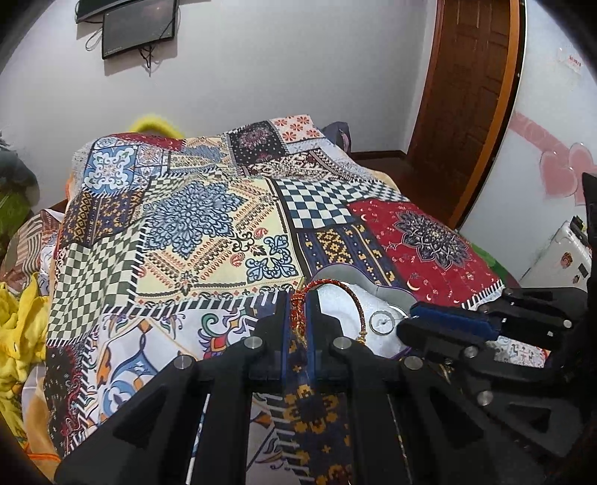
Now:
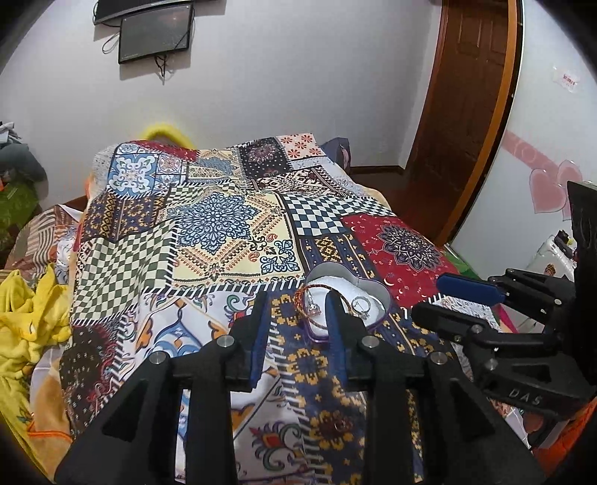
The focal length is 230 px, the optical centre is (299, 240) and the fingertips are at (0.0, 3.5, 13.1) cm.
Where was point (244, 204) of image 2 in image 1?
[228, 192]
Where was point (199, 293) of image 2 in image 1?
[167, 312]
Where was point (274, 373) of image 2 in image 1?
[266, 420]
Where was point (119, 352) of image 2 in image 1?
[85, 384]
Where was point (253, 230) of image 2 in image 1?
[237, 224]
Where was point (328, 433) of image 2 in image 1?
out of view
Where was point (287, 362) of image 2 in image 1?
[284, 405]
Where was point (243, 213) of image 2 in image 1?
[225, 204]
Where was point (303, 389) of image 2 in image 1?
[306, 441]
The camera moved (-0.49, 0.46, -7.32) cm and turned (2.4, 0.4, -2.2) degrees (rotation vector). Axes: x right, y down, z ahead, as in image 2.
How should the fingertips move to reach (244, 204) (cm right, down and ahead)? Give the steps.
Match in image 1: (228, 192)
Lens distortion: too large to triangulate
Depth by eye ≈ 35.7 cm
Right of the camera ≈ -8.7 cm
Down from the camera ≈ -5.7 cm
From the fingertips = (right, down, depth) − fingertips = (-8.7, -5.7, 35.7) − (0.0, 3.5, 13.1) = (-8.7, -9.2, 22.6) cm
Would the fingertips close on that exact spot? no
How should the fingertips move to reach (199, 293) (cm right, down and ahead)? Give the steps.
Match in image 1: (167, 312)
Lens distortion: too large to triangulate
Depth by eye ≈ 24.1 cm
Right of the camera ≈ -11.4 cm
Down from the camera ≈ 6.1 cm
From the fingertips = (right, down, depth) − fingertips = (-11.4, 6.1, 24.1) − (0.0, 3.5, 13.1) = (-11.4, 2.6, 11.0) cm
Would the fingertips close on that exact spot? no
